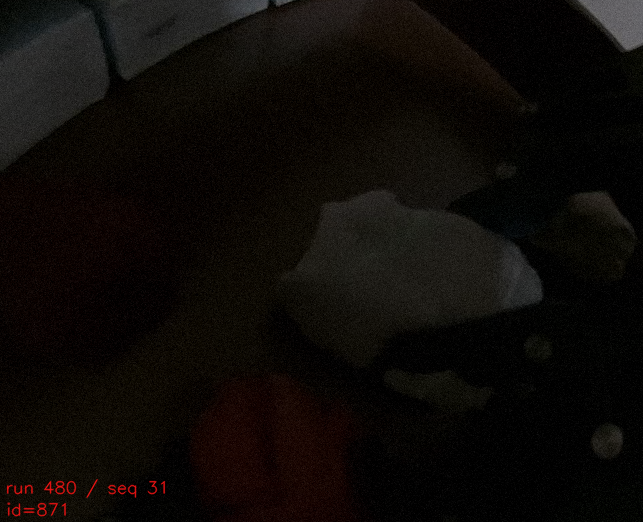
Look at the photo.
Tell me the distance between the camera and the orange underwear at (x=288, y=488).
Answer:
Somewhere near 8.6 cm.
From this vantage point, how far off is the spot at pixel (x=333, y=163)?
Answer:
Depth: 17.5 cm.
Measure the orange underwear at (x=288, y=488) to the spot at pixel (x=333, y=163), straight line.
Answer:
Somewhere around 13.1 cm.
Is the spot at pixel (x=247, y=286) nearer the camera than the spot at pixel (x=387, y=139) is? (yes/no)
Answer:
yes
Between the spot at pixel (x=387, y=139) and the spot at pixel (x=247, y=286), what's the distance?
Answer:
Close to 9.7 cm.
